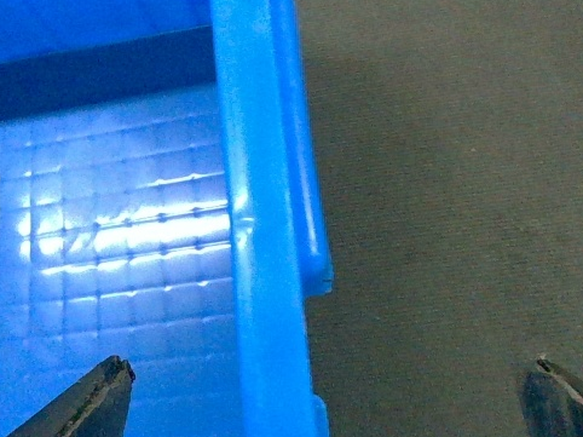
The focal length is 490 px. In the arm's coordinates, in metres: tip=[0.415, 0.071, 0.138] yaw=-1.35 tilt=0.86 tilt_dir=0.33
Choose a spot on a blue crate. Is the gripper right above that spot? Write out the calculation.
Blue crate: at (103, 196)
Spot straight below the gripper: (322, 371)
Gap right in the picture ≈ -0.142 m
Gap up in the picture ≈ 0.123 m
Picture right, in the arm's axes = (cos(yaw), sin(yaw)) = (cos(-1.35), sin(-1.35)) = (0.219, -0.976)
Picture up, in the arm's axes = (-sin(yaw), cos(yaw)) = (0.976, 0.219)
Move = gap right × picture right + gap up × picture up = -0.142 × (0.219, -0.976) + 0.123 × (0.976, 0.219) = (0.089, 0.166) m
New position = tip + move = (0.415, 0.071) + (0.089, 0.166) = (0.504, 0.237) m
Distance to move = √(0.089² + 0.166²) = 0.188 m
Lined up (within 0.02 m)? 0.188 ≥ 0.02, so no
